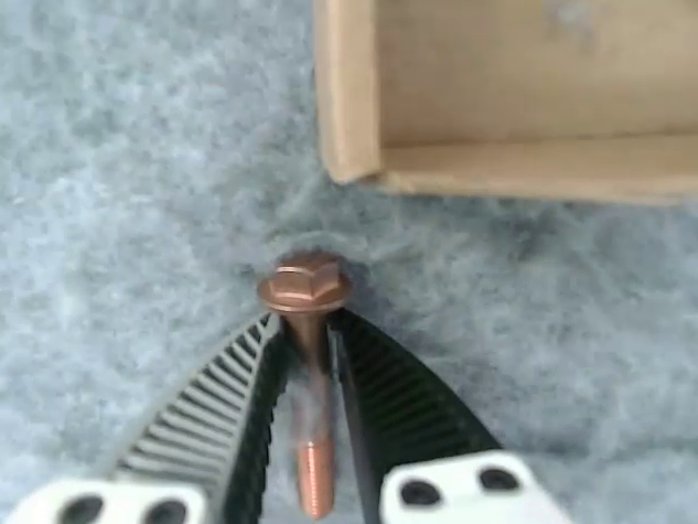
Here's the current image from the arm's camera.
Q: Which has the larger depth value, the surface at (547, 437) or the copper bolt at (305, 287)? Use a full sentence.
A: Measured from the camera, the farther of the surface at (547, 437) and the copper bolt at (305, 287) is the surface at (547, 437).
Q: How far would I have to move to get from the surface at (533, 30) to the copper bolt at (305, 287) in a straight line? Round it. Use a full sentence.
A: In the real scene, the surface at (533, 30) and the copper bolt at (305, 287) are separated by 0.08 meters, point to point.
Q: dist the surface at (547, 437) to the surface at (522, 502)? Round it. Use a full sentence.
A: Between the surface at (547, 437) and the surface at (522, 502), the distance is 0.08 meters.
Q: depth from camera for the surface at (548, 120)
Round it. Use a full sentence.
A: In this image, the depth of the surface at (548, 120) is roughly 0.12 meters.
